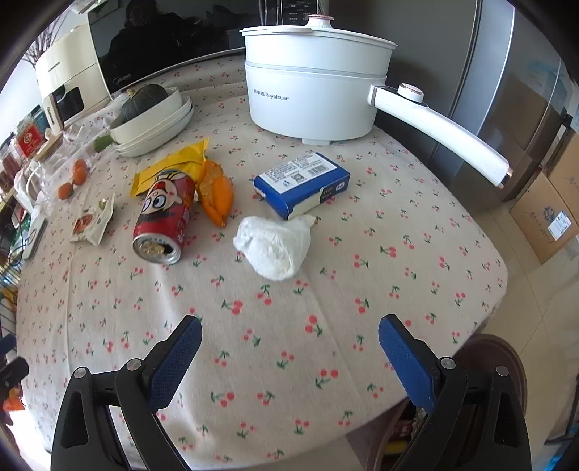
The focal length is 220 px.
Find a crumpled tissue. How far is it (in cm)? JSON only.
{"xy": [274, 246], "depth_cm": 16.2}
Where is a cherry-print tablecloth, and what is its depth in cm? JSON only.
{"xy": [325, 308], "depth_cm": 17.6}
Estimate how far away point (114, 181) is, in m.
0.282
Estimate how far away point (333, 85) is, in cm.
21.5
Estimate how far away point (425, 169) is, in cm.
28.7
